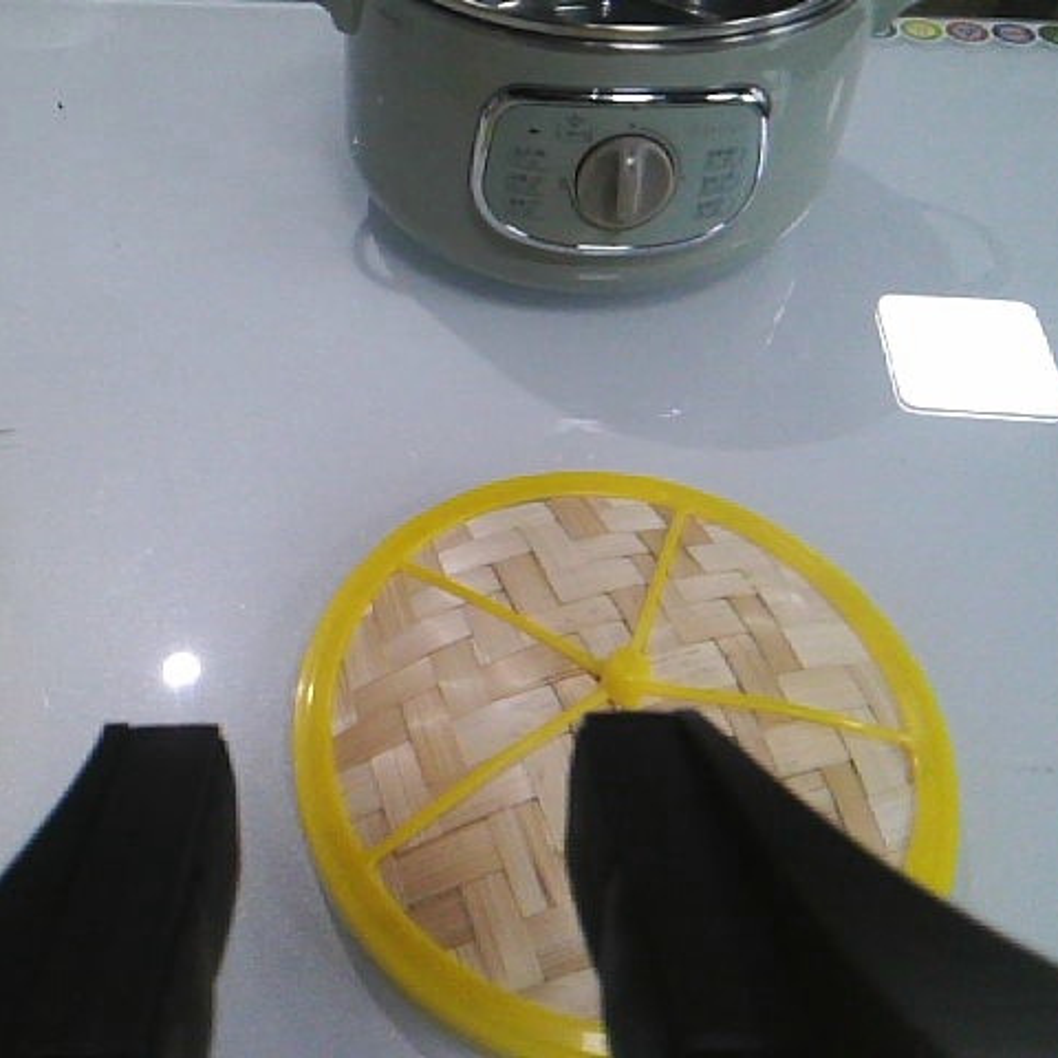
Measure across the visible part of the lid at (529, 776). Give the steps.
Real size ≈ 21.7 cm
Endpoints: (322, 877), (874, 610)
Apparent size = sqrt((874 - 322)^2 + (877 - 610)^2) = 613 px
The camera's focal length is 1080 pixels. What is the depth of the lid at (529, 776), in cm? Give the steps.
Distance = focal length * real size / apparent size = 1080 * 21.7 / 613 = 38.2 cm
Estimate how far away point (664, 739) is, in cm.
10.2
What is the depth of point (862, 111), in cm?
63.4
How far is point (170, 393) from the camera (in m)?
0.497
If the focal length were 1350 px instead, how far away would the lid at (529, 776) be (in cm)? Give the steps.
Distance = focal length * real size / apparent size = 1350 * 21.7 / 613 = 47.8 cm
